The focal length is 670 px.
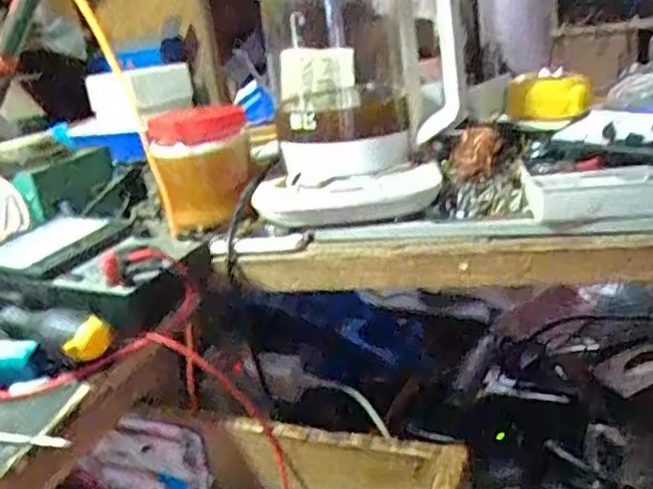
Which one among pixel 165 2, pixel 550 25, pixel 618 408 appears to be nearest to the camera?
pixel 618 408

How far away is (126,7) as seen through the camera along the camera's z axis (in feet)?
3.499

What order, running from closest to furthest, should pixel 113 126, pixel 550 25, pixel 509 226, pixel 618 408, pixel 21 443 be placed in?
1. pixel 21 443
2. pixel 509 226
3. pixel 618 408
4. pixel 113 126
5. pixel 550 25

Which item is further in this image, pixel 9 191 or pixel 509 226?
pixel 9 191

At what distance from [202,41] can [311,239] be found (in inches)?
24.62

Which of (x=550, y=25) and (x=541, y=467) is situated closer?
(x=541, y=467)

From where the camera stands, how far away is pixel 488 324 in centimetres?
90.4

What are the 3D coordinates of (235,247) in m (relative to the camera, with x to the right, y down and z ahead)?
(-0.079, 0.003, 0.585)

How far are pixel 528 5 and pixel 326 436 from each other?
2.097 metres

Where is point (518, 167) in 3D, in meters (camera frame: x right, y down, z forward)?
(0.167, -0.067, 0.586)

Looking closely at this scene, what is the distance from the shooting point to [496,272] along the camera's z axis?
520mm

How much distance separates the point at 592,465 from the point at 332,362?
1.094 feet

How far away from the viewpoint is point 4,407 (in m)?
0.421

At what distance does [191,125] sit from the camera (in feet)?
1.936

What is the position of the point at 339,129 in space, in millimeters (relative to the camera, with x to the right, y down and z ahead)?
(13, -107, 623)

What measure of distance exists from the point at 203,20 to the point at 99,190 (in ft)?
1.544

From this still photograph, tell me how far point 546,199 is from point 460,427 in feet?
1.331

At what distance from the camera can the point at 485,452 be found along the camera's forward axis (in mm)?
781

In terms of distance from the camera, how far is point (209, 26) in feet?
3.551

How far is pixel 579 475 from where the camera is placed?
2.448 feet

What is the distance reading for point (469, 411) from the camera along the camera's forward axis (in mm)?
817

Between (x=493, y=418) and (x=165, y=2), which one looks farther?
(x=165, y=2)

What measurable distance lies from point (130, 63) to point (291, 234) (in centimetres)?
59.1
